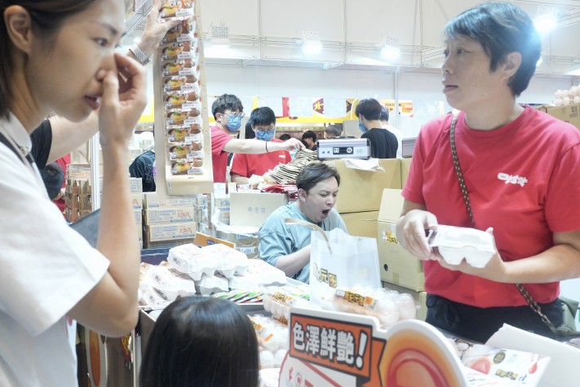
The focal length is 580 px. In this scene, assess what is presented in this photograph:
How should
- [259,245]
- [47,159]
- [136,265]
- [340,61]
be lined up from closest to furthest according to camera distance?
[136,265] → [47,159] → [259,245] → [340,61]

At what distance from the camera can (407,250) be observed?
67.5 inches

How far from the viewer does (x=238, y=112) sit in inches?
154

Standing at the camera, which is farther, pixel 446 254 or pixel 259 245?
pixel 259 245

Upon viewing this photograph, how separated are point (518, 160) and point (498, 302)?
401mm

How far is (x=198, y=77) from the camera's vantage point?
6.92 ft

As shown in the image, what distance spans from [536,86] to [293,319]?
1283 cm

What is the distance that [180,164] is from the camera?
2.12 meters

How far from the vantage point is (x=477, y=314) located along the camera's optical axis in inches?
67.4

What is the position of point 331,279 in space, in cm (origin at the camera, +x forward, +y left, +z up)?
(176, -12, -26)

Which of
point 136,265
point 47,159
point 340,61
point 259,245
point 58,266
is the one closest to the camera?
point 58,266

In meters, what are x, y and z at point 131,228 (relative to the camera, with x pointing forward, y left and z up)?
(0.99, 0.27, -0.06)

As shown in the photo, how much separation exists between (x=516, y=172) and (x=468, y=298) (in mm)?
380

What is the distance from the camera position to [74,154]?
3754 millimetres

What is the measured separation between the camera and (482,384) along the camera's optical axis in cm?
105

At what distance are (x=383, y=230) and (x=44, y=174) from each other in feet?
7.72

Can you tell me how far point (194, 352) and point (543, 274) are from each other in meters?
0.91

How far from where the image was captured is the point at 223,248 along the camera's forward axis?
8.40ft

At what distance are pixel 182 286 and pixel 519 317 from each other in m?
1.20

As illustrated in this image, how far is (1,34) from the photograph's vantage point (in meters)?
0.95

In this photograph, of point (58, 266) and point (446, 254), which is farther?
point (446, 254)

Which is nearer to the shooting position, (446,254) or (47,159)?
(446,254)

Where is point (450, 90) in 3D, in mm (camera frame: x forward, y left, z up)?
(1703, -464, 297)
